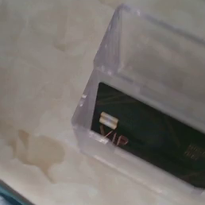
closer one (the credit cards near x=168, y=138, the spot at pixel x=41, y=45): credit cards near x=168, y=138
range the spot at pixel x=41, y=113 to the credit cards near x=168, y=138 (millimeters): 98
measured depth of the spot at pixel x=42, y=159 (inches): 8.7
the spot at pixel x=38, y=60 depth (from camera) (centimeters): 23.2
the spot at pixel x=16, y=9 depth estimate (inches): 9.5
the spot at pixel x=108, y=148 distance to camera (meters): 0.214
